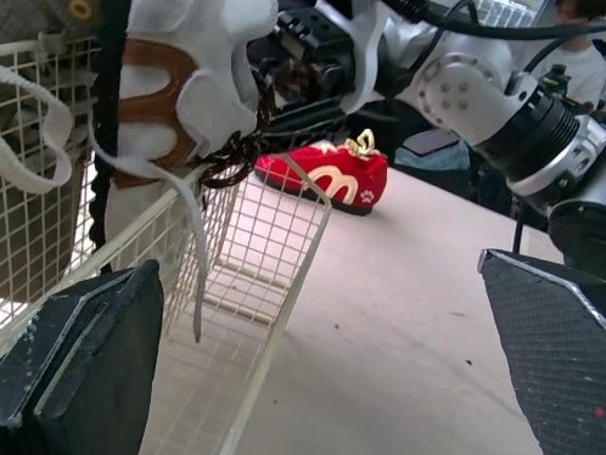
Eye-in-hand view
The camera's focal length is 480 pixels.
closest to cam between the surface at (x=428, y=102) and the surface at (x=107, y=149)? surface at (x=107, y=149)
Is it the surface at (x=415, y=399) or the surface at (x=543, y=411) that's closer to the camera? surface at (x=543, y=411)
When you look at this picture and think about how far things are from the camera, which would you say is nearer, the surface at (x=76, y=77) or the surface at (x=334, y=406)? surface at (x=76, y=77)
How far does the surface at (x=94, y=21) lie from the point of view of this shot? (Unit: millimeters) A rough figure will do. Number only. 184
